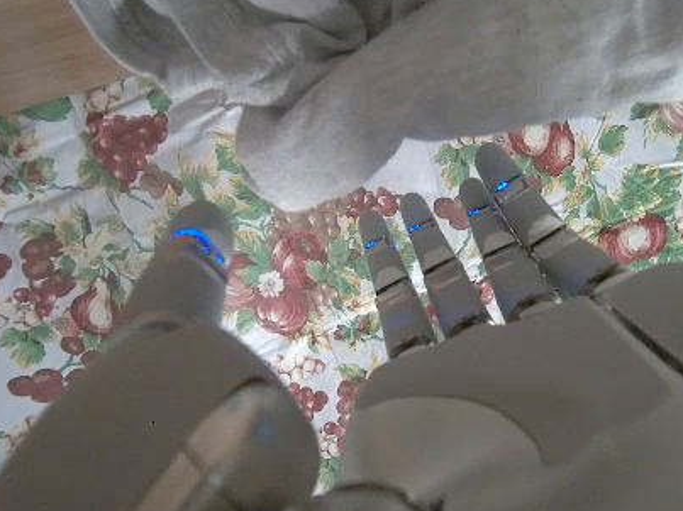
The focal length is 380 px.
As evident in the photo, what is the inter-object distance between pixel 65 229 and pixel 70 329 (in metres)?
0.114

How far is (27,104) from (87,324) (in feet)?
0.757

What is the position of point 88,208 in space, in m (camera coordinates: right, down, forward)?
(-0.279, -0.049, 0.493)

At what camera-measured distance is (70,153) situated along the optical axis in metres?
0.483

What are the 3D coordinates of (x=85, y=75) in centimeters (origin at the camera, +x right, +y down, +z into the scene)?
(-24.3, -16.3, 42.5)

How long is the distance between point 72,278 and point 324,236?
304mm

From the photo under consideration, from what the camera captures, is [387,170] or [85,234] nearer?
[387,170]

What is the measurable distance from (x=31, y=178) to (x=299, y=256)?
0.304 m

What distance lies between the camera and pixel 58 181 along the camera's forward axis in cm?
49.5

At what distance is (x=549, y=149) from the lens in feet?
1.415

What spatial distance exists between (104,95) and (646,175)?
2.131ft

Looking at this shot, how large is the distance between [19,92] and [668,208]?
29.36 inches

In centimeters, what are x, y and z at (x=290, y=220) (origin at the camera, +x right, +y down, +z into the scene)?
(-5.5, -3.7, 45.8)

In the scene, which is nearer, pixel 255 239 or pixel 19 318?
pixel 255 239

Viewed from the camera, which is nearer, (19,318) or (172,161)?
(172,161)

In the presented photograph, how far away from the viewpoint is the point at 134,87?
1.469ft

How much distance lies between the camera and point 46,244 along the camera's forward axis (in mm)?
517

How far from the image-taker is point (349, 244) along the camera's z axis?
45.3 cm

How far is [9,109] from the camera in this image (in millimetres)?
461

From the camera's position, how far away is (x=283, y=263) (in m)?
0.467

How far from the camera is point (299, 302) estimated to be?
0.476m
